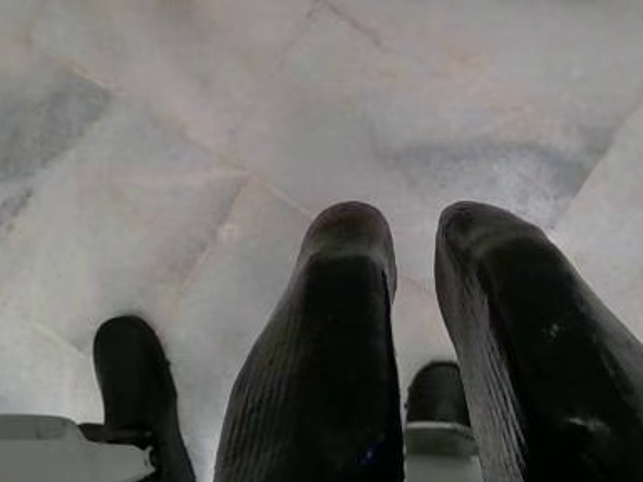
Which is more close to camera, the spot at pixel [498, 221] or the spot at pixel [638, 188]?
spot at pixel [498, 221]
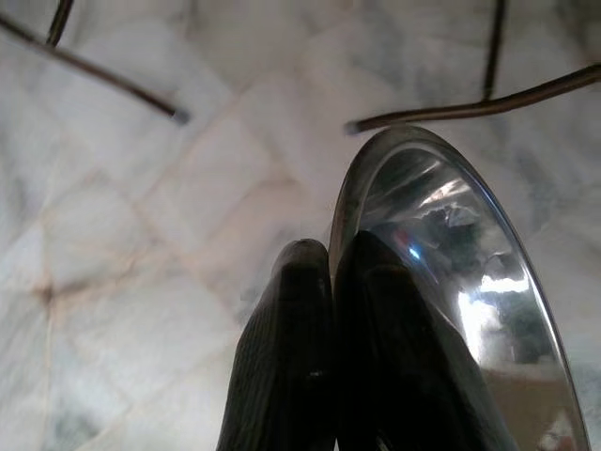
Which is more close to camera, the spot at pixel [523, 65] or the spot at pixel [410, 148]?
spot at pixel [410, 148]
